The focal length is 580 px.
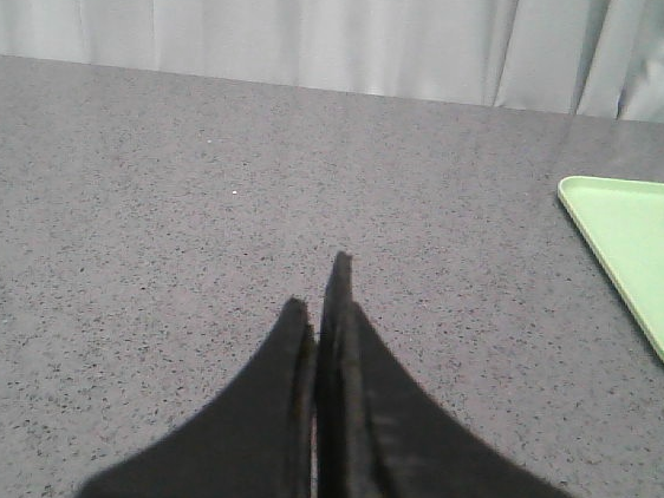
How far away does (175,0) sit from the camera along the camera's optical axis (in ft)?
2.257

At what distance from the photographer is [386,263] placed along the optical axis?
45.4cm

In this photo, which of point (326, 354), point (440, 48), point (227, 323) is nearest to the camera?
point (326, 354)

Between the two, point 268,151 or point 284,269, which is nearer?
point 284,269

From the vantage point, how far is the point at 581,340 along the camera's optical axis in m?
0.405

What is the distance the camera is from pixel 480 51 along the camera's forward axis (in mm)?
717

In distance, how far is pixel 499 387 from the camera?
1.192 feet

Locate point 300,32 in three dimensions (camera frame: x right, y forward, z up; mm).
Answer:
(-39, 708, 270)

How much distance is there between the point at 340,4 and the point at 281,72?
11.4 cm

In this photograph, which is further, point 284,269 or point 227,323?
point 284,269

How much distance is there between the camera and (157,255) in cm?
43.3

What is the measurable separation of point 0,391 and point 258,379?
0.297 m

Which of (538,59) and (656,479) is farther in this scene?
(538,59)

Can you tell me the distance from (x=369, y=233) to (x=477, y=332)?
129 millimetres

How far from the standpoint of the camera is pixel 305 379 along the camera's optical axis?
0.098 m

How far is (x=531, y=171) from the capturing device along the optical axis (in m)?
0.612

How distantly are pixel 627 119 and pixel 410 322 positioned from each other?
1.779 feet

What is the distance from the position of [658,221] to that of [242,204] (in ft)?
1.263

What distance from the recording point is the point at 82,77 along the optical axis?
27.44 inches

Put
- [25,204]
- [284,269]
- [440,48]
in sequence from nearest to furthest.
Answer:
[284,269], [25,204], [440,48]

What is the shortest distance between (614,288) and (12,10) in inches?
28.93

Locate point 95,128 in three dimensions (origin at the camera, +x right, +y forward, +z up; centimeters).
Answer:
(-24.4, 59.0, 12.5)

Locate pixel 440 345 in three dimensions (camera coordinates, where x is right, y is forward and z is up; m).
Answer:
(0.071, 0.387, -0.063)
